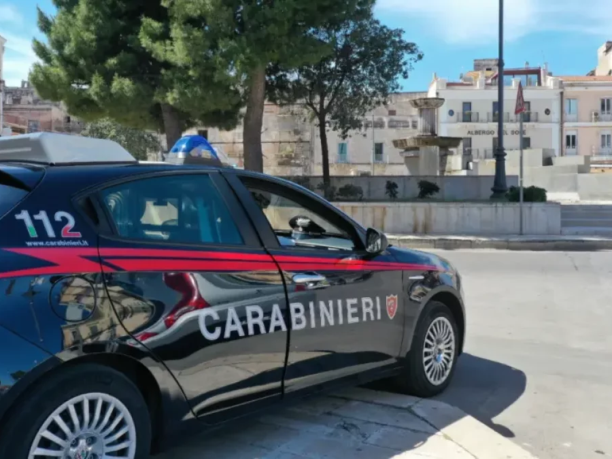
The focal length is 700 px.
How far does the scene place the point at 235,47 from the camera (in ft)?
52.3

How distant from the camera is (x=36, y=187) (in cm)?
287

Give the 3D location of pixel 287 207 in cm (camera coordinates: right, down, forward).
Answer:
(-11, -14, 425)

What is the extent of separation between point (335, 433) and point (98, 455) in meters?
1.50

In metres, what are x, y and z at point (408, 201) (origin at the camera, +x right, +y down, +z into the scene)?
(2.70, -0.74, 18.72)

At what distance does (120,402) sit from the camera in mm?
2835

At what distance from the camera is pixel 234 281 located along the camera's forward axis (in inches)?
130

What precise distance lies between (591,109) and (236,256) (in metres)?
64.5

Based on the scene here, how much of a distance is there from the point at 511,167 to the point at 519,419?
114ft

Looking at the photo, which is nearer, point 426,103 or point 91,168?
point 91,168

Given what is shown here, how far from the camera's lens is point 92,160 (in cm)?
347

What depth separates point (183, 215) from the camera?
11.2ft

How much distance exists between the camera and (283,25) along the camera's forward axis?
16385mm

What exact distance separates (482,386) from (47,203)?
141 inches

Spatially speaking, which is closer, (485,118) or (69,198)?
(69,198)

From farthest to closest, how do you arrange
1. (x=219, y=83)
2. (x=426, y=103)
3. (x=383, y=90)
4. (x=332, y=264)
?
(x=426, y=103)
(x=383, y=90)
(x=219, y=83)
(x=332, y=264)

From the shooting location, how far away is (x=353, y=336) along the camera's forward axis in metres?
4.00

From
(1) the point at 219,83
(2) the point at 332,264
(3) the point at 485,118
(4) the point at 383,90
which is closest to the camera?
(2) the point at 332,264

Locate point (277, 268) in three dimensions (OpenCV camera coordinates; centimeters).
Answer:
(-15, 20, 355)

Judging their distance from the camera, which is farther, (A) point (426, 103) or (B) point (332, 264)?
(A) point (426, 103)

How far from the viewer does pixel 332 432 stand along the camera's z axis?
3.90m

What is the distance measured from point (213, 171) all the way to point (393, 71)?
20.9 m

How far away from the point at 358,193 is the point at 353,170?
115 feet
